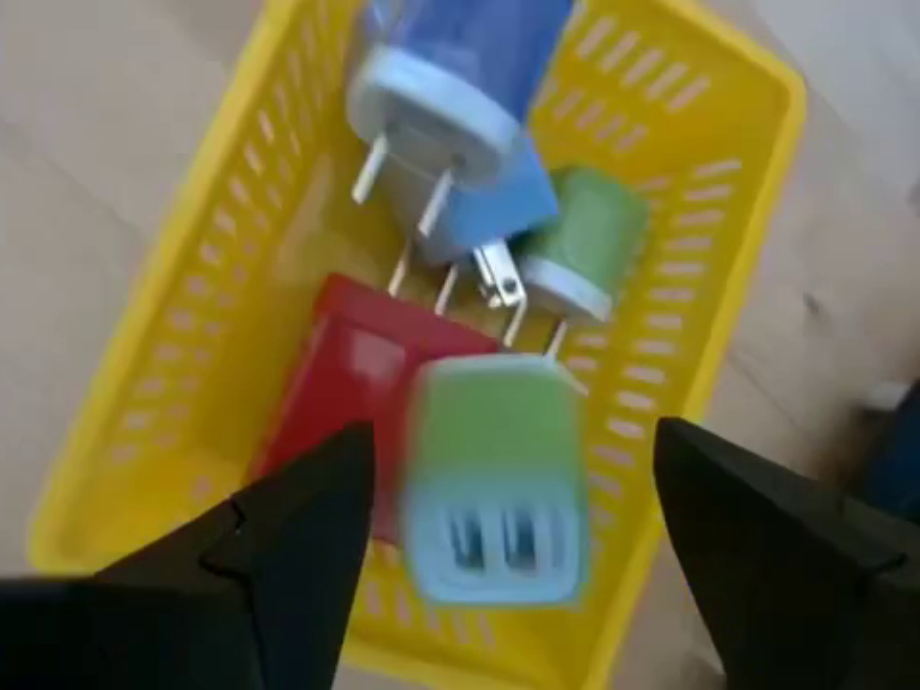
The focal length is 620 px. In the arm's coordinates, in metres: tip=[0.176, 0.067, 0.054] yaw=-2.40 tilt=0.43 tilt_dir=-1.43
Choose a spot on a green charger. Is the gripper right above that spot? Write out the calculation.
Green charger: pixel (503, 483)
Going straight down, the gripper lands at: (522, 445)
Error right in the picture ≈ -0.004 m
Error up in the picture ≈ -0.006 m
Picture right, in the arm's axes = (cos(yaw), sin(yaw)) = (cos(-2.40), sin(-2.40)) = (-0.737, -0.675)
Picture up, in the arm's axes = (-sin(yaw), cos(yaw)) = (0.675, -0.737)
Move = error right × picture right + error up × picture up = -0.004 × (-0.737, -0.675) + (-0.006) × (0.675, -0.737) = (-0.001, 0.007) m
Goal = tip + move = (0.176, 0.067) + (-0.001, 0.007) = (0.175, 0.074) m
Length of the move = √((-0.001)² + 0.007²) = 0.007 m
Lined up (within 0.02 m)? 0.007 < 0.02, so yes
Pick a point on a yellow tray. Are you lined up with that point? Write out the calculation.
Yellow tray: pixel (706, 115)
Going straight down, the gripper lands at: (522, 445)
Error right in the picture ≈ 0.060 m
Error up in the picture ≈ 0.075 m
Picture right, in the arm's axes = (cos(yaw), sin(yaw)) = (cos(-2.40), sin(-2.40)) = (-0.737, -0.675)
Picture up, in the arm's axes = (-sin(yaw), cos(yaw)) = (0.675, -0.737)
Move = error right × picture right + error up × picture up = 0.060 × (-0.737, -0.675) + 0.075 × (0.675, -0.737) = (0.006, -0.096) m
Goal = tip + move = (0.176, 0.067) + (0.006, -0.096) = (0.182, -0.029) m
Length of the move = √(0.006² + (-0.096)²) = 0.096 m
Lined up (within 0.02 m)? 0.096 ≥ 0.02, so no
